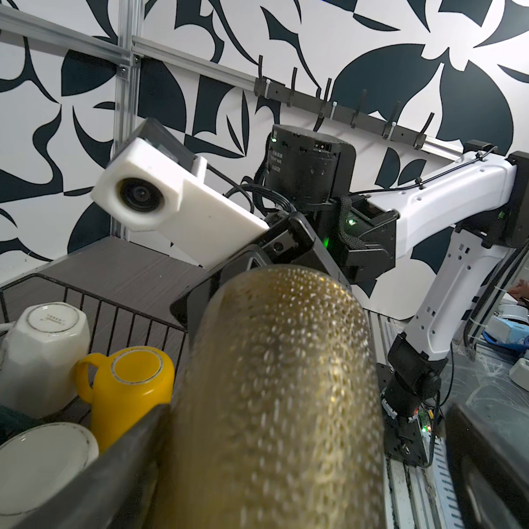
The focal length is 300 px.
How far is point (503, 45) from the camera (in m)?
0.61
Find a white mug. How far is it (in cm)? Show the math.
Pixel: (47, 338)
Edge pixels: (25, 310), (58, 411)
Span in the image = sqrt((58 - 25)^2 + (411 - 310)^2) = 106 px
Actual span ≈ 12.2 cm
Distance = focal length * actual span / span in the image = 300 * 12.2 / 106 = 34.5 cm
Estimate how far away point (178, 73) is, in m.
0.71
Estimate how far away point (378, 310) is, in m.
0.84
